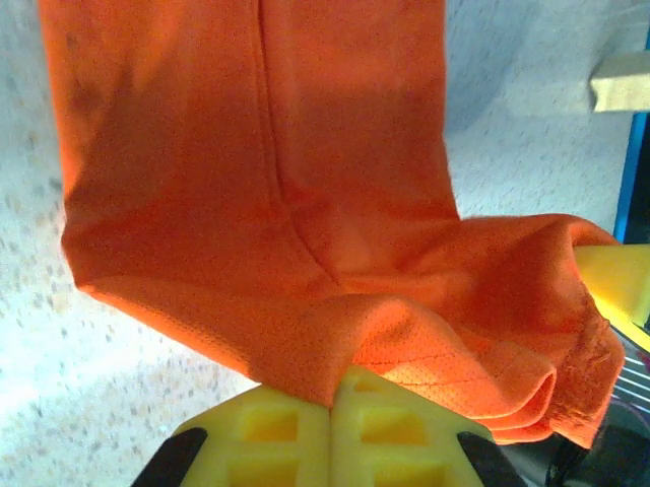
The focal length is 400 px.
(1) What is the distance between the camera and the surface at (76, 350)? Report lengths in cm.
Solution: roughly 16.6 centimetres
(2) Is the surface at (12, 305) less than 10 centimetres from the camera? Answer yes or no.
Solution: no
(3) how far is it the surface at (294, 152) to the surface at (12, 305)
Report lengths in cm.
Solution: roughly 13.5 centimetres
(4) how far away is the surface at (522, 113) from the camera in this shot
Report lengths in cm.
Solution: roughly 32.3 centimetres
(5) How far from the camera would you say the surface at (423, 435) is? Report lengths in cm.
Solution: roughly 6.5 centimetres
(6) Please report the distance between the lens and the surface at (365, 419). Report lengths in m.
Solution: roughly 0.069 metres
